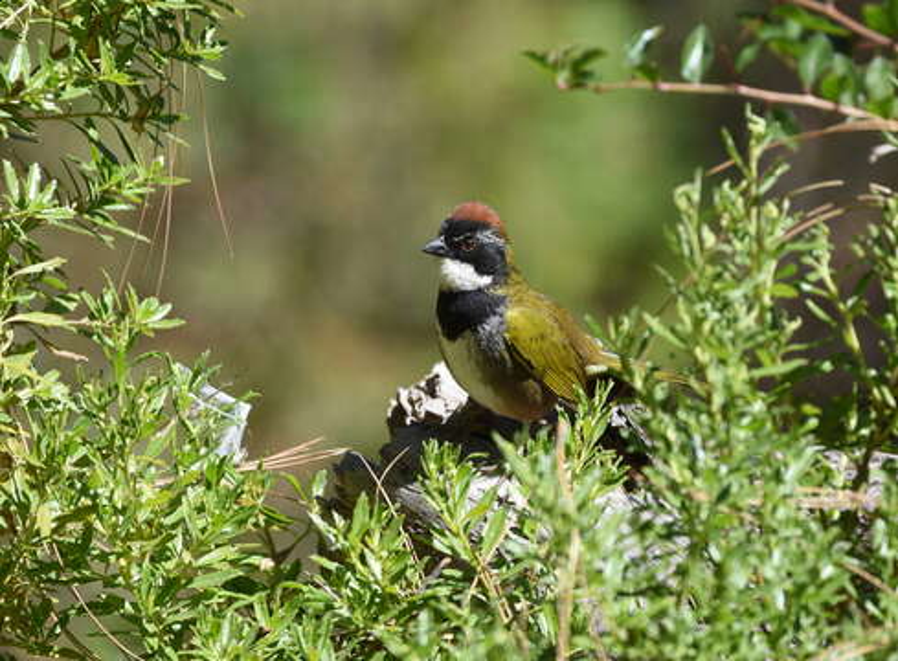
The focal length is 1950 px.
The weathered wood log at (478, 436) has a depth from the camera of 1122 mm.
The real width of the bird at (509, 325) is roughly 75 mm.
